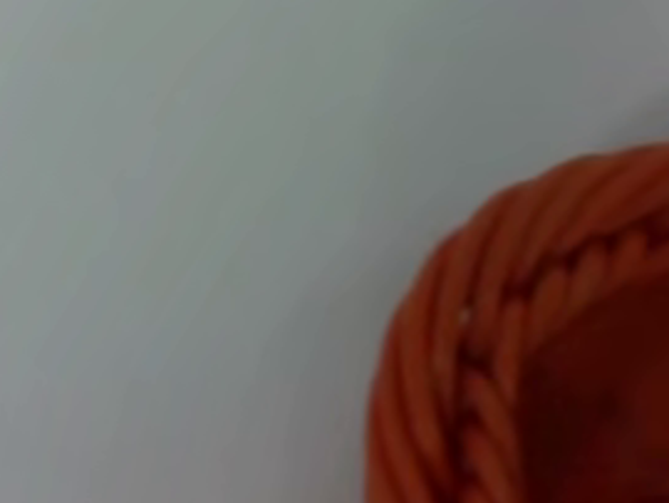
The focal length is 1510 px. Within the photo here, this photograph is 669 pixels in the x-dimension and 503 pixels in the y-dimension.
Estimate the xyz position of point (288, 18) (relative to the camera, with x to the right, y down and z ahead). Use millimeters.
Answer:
(-8, -42, 270)

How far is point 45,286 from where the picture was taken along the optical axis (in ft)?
0.813

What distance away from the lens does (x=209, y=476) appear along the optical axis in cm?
24.8

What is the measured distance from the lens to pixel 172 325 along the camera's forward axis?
25.2 cm

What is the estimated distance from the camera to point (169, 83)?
0.261m

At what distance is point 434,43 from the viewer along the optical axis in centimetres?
27.6

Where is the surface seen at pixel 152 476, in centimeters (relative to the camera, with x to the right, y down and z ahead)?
(-3.0, 3.7, 24.6)

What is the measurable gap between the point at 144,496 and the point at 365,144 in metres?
0.073

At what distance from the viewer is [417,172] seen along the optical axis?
269 mm

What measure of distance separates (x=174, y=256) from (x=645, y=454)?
0.084 metres

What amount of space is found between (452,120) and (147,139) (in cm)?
5.6

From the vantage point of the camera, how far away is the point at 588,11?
11.24 inches

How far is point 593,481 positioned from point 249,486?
0.056 metres

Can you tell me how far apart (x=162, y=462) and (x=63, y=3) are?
0.081 metres

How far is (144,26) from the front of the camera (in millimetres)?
262

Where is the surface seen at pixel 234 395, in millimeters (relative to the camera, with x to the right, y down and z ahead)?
(-17, 24, 252)

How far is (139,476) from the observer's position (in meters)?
0.245

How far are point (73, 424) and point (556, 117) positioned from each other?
104mm
